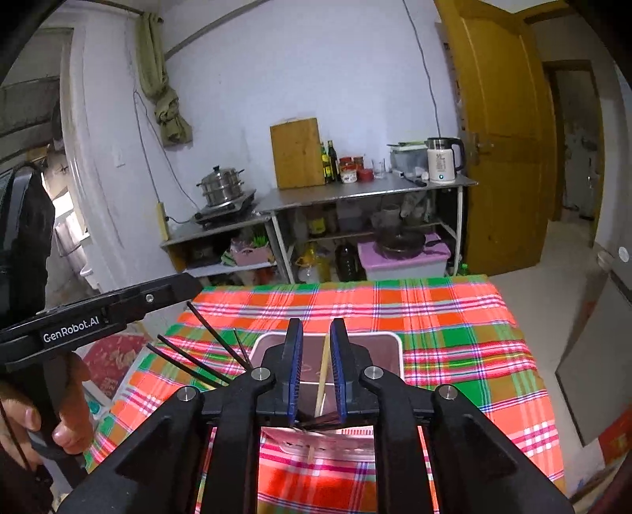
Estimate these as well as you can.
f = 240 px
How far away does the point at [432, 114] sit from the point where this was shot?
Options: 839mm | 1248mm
1248mm
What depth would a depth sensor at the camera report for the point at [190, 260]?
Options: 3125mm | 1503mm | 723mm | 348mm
1503mm
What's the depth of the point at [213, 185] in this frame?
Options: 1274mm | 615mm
1274mm
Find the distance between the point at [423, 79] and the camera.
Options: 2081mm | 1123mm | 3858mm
1123mm
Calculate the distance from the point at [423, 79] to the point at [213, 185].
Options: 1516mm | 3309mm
1516mm
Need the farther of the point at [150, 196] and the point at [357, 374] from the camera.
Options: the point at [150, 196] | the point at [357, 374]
the point at [150, 196]
